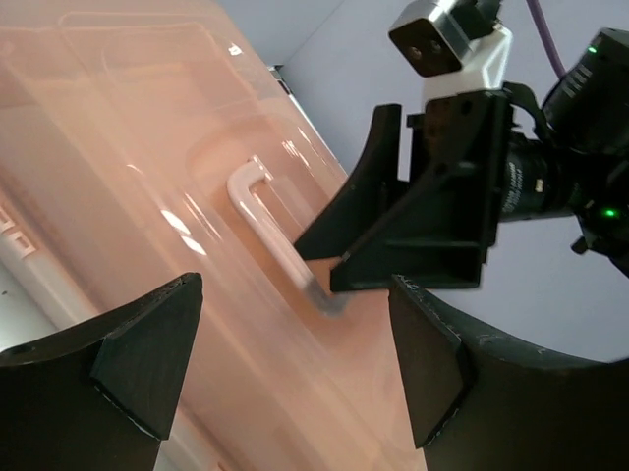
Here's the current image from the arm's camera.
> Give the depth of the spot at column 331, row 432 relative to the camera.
about 225 millimeters
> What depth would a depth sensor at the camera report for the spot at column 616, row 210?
about 230 millimeters
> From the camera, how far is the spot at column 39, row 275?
about 161 millimeters
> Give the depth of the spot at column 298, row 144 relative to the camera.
about 306 millimeters
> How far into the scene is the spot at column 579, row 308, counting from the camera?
about 715 millimeters
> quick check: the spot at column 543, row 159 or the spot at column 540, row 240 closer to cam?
the spot at column 543, row 159
